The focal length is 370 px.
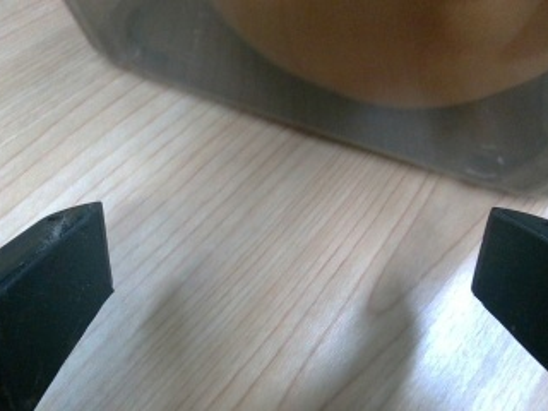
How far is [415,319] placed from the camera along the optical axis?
11.4 centimetres

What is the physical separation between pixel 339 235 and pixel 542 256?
0.192ft

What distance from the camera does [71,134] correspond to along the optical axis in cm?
13.3

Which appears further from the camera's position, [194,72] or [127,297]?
[194,72]

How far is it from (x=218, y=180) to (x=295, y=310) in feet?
0.167

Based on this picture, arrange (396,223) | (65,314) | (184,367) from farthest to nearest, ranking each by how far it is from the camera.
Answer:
(396,223) → (184,367) → (65,314)

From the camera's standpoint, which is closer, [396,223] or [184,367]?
[184,367]

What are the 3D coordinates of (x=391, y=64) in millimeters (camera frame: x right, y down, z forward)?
(32, -38, 102)

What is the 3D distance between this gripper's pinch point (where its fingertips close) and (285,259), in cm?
1.1

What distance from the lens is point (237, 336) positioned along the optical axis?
0.109 meters

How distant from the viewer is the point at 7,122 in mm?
134

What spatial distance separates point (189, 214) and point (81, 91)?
7.0cm

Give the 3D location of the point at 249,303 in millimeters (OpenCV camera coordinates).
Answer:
(-8, 30, 113)

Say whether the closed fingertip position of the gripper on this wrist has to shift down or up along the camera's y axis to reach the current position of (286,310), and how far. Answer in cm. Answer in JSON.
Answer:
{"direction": "down", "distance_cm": 2.4}

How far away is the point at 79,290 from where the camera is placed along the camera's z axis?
0.074m

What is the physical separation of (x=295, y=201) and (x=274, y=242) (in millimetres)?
16

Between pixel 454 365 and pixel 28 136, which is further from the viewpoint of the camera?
pixel 28 136

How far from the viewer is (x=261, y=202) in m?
0.127

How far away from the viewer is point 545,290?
0.241ft

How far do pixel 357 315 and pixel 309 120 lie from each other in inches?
2.69

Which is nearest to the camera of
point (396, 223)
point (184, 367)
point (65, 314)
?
point (65, 314)

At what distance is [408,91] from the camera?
0.109 meters

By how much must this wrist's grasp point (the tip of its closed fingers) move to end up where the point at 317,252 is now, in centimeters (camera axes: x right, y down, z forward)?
(1.0, 0.8, 0.7)

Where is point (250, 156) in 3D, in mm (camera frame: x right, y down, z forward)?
(-8, -18, 134)

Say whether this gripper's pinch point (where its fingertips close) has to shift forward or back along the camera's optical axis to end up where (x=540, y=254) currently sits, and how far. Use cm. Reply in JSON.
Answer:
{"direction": "back", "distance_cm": 4.0}

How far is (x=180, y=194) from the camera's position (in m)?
0.126

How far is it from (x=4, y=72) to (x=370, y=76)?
142 mm
